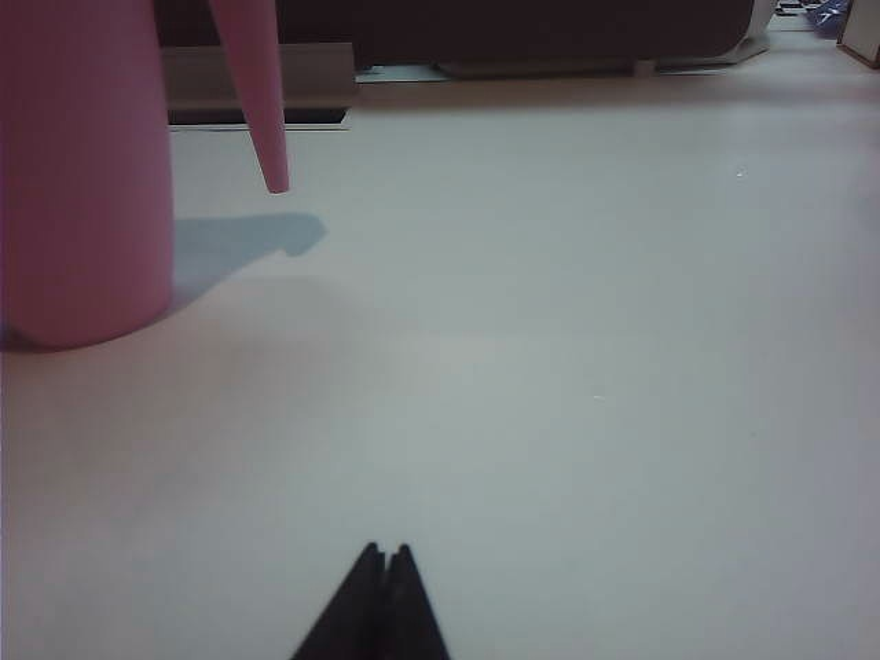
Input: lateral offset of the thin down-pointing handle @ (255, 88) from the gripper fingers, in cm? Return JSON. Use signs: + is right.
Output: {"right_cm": -9.2}
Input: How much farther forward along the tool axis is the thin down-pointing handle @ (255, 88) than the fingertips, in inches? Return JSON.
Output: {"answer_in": 10.4}
